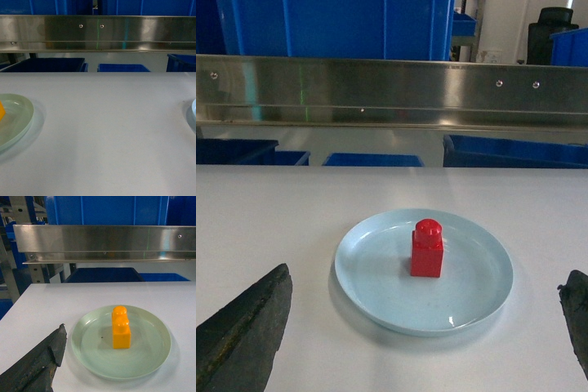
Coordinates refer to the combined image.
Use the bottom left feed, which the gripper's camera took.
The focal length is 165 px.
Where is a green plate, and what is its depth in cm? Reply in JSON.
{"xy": [155, 355], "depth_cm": 27.9}
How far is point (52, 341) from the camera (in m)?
0.084
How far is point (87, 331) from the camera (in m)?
0.327
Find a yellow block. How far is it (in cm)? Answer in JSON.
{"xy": [121, 326], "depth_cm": 27.3}
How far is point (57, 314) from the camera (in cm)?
38.9
